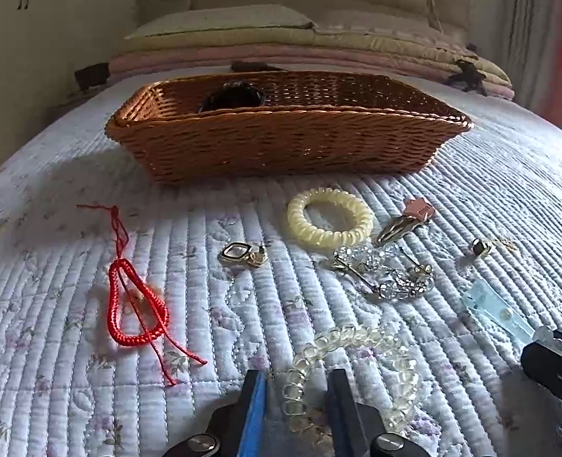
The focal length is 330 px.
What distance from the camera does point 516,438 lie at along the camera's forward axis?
0.290 feet

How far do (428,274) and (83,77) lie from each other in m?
2.115

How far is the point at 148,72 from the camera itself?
1033 mm

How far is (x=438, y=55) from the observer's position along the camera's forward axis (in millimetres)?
1167

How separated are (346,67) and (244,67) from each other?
1.578 ft

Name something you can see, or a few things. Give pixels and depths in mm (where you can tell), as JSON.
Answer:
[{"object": "clear coiled plastic hair tie", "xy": [359, 355]}, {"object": "brown woven wicker basket", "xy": [283, 147], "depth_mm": 237}, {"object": "floral stitched quilt", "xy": [38, 409], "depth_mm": 97}]

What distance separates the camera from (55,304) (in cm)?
14.7

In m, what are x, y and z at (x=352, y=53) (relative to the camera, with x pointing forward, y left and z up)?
(1.132, -0.257, 0.688)

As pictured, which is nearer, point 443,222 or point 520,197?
point 443,222

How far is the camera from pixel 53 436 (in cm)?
8.9

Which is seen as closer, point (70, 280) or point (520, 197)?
point (70, 280)

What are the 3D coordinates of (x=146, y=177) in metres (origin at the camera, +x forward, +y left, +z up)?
(0.267, 0.114, 0.047)

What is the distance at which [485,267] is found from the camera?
6.96 inches

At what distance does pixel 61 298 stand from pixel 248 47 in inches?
45.52

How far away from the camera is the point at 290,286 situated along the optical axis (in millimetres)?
161

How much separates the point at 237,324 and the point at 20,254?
0.583 ft

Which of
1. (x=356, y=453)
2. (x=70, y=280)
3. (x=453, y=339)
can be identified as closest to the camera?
(x=356, y=453)

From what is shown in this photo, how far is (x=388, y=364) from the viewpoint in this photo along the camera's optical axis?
4.82 inches
